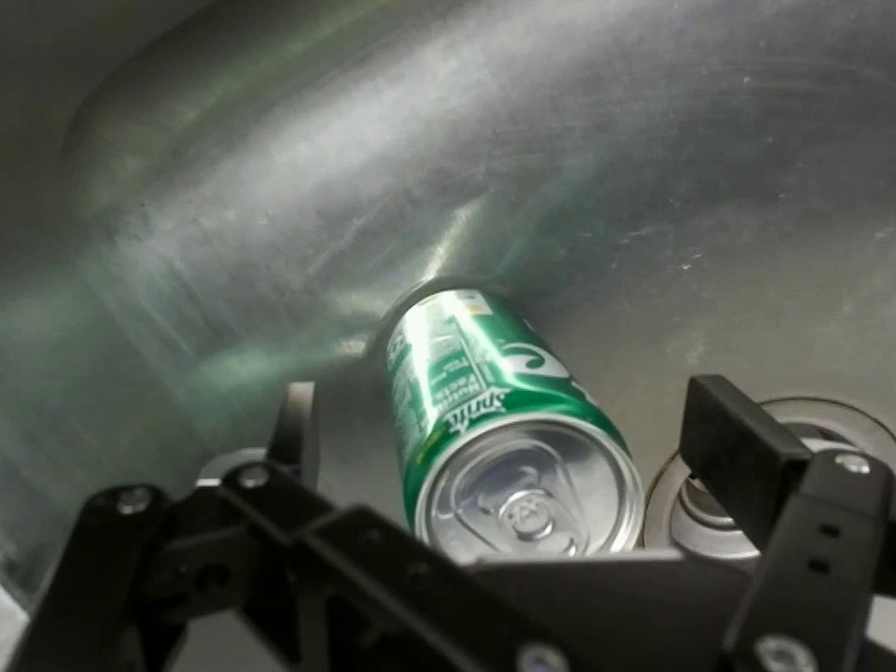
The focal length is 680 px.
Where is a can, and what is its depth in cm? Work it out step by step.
Position in the image: (521, 477)
Opposite edges: (401, 437), (603, 411)
Size in the image = √((603 − 401)² + (437 − 411)²) = 204 px
Real size ≈ 5.1 cm
Depth = focal length × real size ÷ size in the image = 680 × 5.1 ÷ 204 = 17.0 cm
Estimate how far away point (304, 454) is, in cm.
12.8
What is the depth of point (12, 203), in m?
0.178
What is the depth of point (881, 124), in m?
0.234
